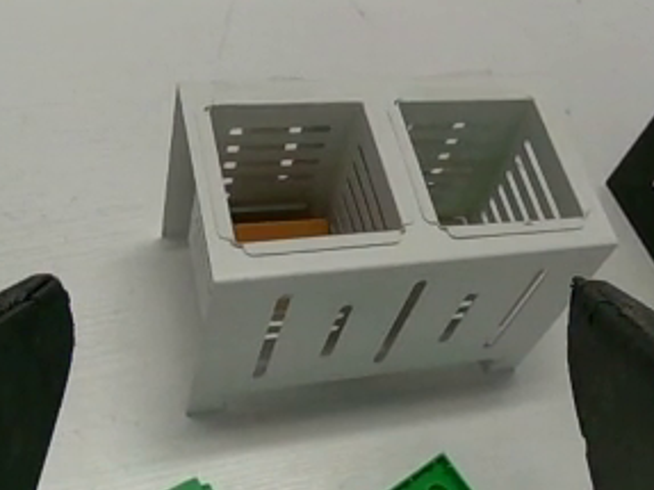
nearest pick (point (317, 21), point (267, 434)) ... Point (267, 434).
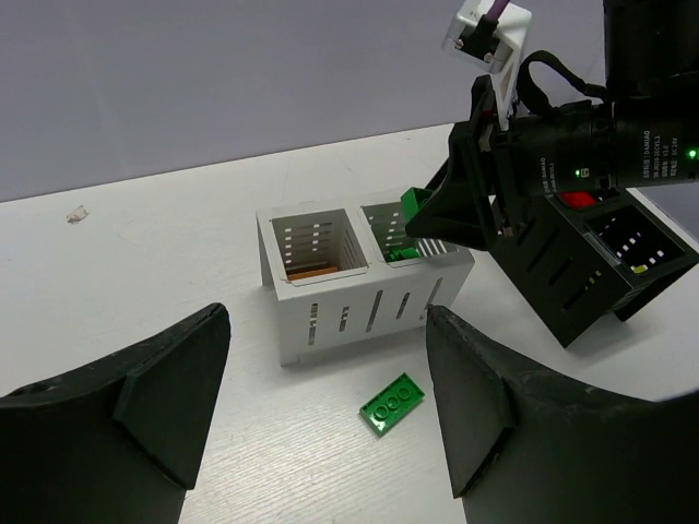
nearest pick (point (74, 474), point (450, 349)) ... Point (74, 474).
